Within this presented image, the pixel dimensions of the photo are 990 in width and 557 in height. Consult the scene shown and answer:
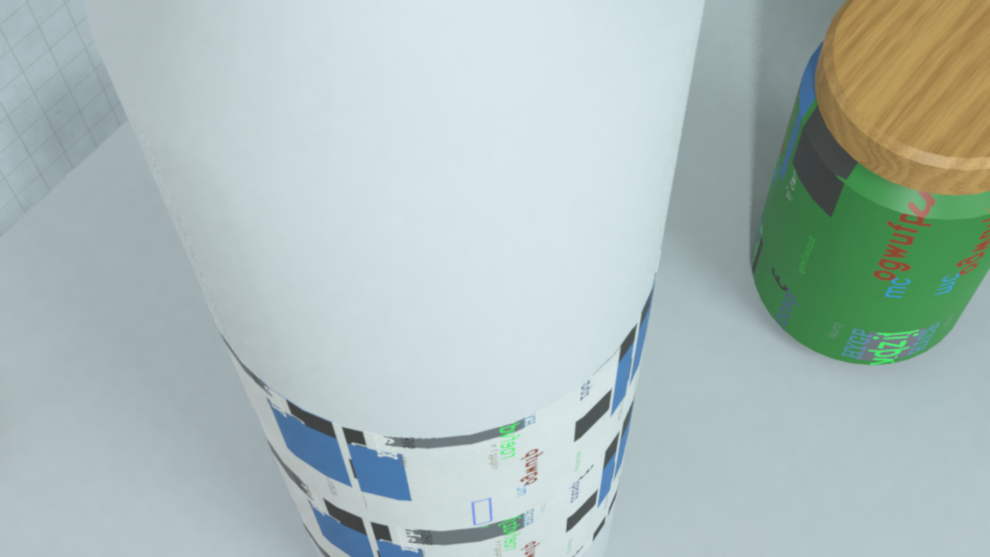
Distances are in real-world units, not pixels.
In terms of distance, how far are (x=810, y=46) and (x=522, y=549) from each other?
0.240m

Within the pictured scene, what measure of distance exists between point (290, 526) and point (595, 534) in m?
0.097

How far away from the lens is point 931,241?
0.345 metres

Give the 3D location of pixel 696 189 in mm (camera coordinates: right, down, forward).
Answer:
(65, -29, 447)

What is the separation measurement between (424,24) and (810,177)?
0.214m

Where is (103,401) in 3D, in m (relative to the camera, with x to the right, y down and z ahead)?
(-0.118, 0.037, 0.415)

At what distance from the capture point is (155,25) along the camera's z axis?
172 mm

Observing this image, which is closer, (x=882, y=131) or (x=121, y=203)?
(x=882, y=131)

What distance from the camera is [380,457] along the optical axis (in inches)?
9.90

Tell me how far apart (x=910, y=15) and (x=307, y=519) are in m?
0.192

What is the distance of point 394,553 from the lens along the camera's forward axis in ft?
0.999

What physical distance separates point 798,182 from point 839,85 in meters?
0.038

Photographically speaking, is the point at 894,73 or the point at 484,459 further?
the point at 894,73

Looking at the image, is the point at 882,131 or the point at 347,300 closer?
the point at 347,300

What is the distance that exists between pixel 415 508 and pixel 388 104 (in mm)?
128

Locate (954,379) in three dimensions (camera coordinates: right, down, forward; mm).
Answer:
(138, 30, 413)

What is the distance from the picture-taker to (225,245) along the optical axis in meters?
0.198

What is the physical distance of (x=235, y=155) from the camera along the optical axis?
17.4cm

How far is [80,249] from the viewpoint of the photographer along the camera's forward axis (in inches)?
17.33

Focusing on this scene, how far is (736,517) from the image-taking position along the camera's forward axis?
0.394m

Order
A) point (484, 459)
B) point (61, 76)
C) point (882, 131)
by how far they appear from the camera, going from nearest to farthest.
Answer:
point (484, 459) → point (882, 131) → point (61, 76)

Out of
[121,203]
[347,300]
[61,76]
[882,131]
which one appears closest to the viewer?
[347,300]

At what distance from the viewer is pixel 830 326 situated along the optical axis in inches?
15.58
